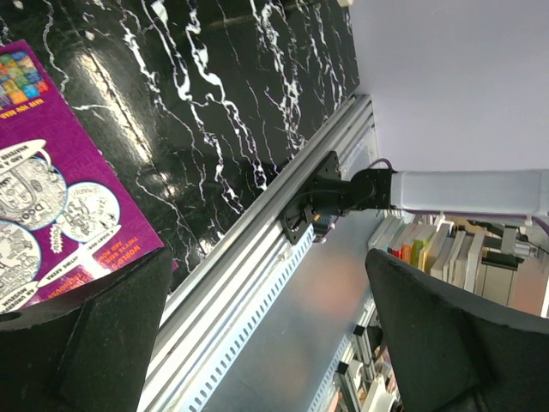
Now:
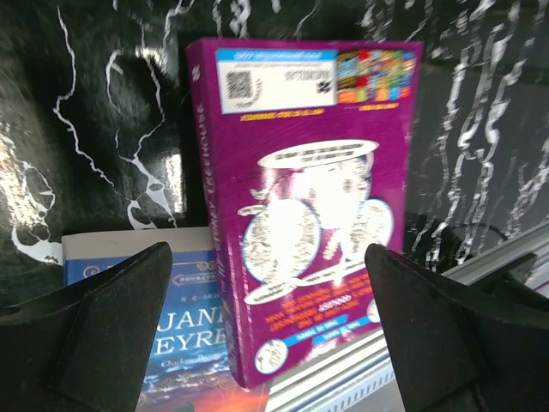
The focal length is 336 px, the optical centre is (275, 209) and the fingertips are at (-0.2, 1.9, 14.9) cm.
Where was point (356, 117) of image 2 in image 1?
[2, 125]
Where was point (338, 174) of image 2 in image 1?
[17, 180]
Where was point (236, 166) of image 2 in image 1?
out of view
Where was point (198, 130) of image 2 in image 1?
out of view
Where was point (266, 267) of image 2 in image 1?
out of view
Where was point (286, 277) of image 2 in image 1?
[20, 285]
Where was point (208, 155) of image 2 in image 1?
out of view
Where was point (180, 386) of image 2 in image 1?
out of view
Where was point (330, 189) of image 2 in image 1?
[16, 195]
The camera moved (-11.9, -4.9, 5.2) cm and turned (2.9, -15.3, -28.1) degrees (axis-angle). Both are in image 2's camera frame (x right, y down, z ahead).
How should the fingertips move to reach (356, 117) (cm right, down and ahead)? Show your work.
Same point in image 1: (2, 125)
Lens distortion: small
With the camera's turn undone = (2, 125) rotated by (-2.9, 15.3, 28.1) degrees = (181, 71)
Shift in x = 181 - 356 = -175 px
Pixels from centre = 181 - 275 = -94 px
Depth = (focal length * move right - pixels from centre * move ahead) / shift = (336 * (-11.9) - (-94) * 5.2) / (-175) = (-3998.4 - (-488.8)) / (-175) = -3509.6 / (-175) = 20.1 cm
Right of the camera = (x - centre x) * depth / focal length = (356 - 275) * 20.1 / 336 = 4.8 cm
Down from the camera = (y - centre y) * depth / focal length = (117 - 209) * 20.1 / 336 = -5.5 cm
Offset = (right, down, depth) - fingertips = (4.8, -5.5, 20.1) - (-0.2, 1.9, 14.9) = (5.0, -7.4, 5.2) cm
Between the fingers? no
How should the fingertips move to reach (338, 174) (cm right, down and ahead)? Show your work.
Same point in image 1: (17, 180)
Lens distortion: small
With the camera's turn undone = (17, 180) rotated by (-2.9, 15.3, 28.1) degrees = (169, 118)
Shift in x = 169 - 338 = -169 px
Pixels from centre = 169 - 275 = -106 px
Depth = (focal length * move right - pixels from centre * move ahead) / shift = (336 * (-11.9) - (-106) * 5.2) / (-169) = (-3998.4 - (-551.2)) / (-169) = -3447.2 / (-169) = 20.4 cm
Right of the camera = (x - centre x) * depth / focal length = (338 - 275) * 20.4 / 336 = 3.8 cm
Down from the camera = (y - centre y) * depth / focal length = (174 - 209) * 20.4 / 336 = -2.1 cm
Offset = (right, down, depth) - fingertips = (3.8, -2.1, 20.4) - (-0.2, 1.9, 14.9) = (4.0, -4.0, 5.5) cm
Between the fingers? no
